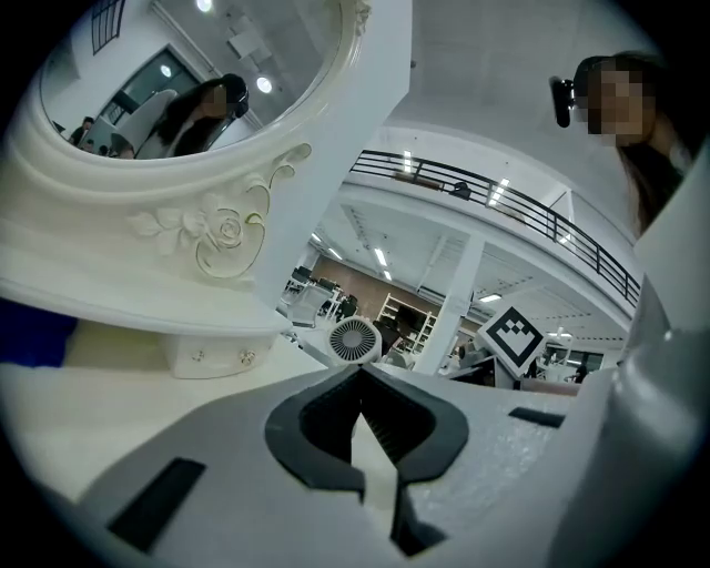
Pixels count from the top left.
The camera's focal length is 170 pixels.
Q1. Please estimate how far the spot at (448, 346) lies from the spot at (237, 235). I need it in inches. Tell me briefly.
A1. Measured point to point, the spot at (448, 346) and the spot at (237, 235) are 88.2 inches apart.

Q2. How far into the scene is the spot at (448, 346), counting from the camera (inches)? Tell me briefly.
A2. Looking through the camera, the spot at (448, 346) is about 71.8 inches away.

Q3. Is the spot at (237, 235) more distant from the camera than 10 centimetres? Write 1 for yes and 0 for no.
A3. 1

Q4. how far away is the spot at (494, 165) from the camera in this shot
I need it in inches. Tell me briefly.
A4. The camera sees the spot at (494, 165) at a depth of 106.3 inches.

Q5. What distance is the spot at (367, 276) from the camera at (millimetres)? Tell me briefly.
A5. The range from the camera to the spot at (367, 276) is 5382 millimetres.

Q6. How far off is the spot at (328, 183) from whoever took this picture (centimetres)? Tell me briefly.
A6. Along the camera's viewing axis, the spot at (328, 183) is 45.0 centimetres out.

